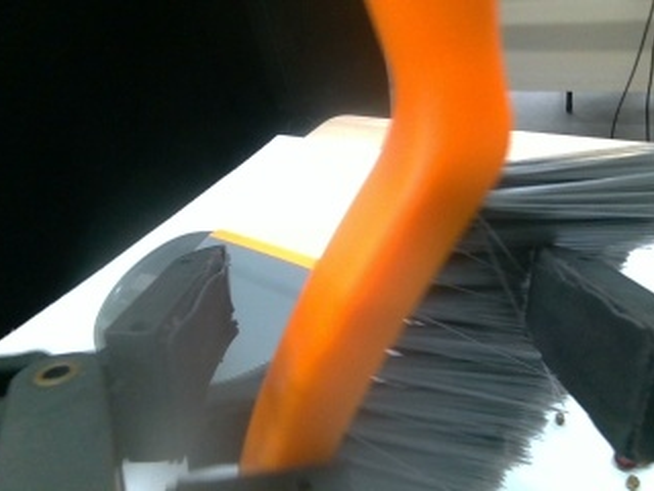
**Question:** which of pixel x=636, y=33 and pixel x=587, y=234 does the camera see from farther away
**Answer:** pixel x=636, y=33

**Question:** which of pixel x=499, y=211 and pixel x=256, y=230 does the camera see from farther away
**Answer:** pixel x=256, y=230

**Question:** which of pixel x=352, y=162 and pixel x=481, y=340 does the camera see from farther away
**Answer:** pixel x=352, y=162

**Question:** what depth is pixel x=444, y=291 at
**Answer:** It's roughly 9 centimeters from the lens.

